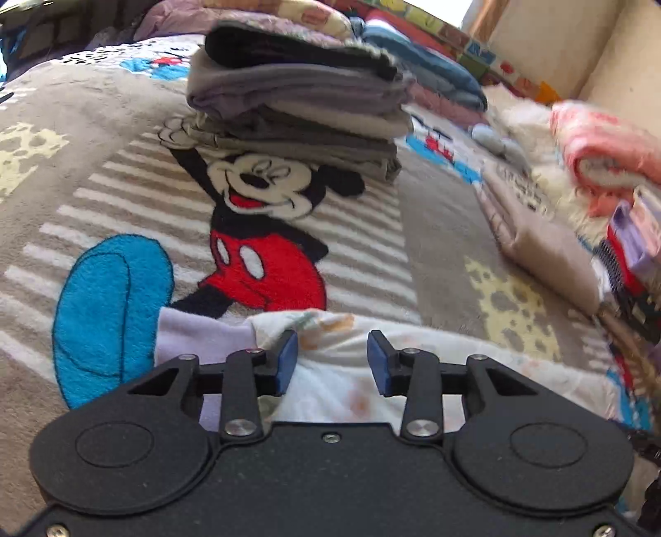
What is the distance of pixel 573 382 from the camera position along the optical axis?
0.221 meters

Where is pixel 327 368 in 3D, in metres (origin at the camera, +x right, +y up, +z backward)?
(-0.003, -0.056, -0.162)

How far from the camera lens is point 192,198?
229 mm

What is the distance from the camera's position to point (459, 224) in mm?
374

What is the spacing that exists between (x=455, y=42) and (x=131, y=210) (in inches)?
64.66

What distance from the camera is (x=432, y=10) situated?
3.481ft

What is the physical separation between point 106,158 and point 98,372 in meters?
0.212

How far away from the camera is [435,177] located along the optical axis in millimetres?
454

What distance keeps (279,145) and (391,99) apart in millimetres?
154

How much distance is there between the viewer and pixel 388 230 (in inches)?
11.76

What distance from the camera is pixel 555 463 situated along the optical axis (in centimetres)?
4.0

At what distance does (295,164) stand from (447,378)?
282mm

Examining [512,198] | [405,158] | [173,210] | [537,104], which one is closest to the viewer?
[173,210]

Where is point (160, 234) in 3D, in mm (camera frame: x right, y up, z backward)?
(-121, 23, -193)

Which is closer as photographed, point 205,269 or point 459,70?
point 205,269

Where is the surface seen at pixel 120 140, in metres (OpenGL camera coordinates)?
(-0.223, 0.133, -0.249)

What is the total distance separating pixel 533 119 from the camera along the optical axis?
999 mm

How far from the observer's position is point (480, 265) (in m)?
0.332

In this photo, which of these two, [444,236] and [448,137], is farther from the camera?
[448,137]

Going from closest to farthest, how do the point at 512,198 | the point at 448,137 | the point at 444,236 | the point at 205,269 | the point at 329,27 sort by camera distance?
the point at 205,269, the point at 444,236, the point at 512,198, the point at 448,137, the point at 329,27

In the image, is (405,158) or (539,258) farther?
(405,158)

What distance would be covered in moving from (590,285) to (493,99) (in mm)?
1179

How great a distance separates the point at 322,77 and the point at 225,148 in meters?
0.128
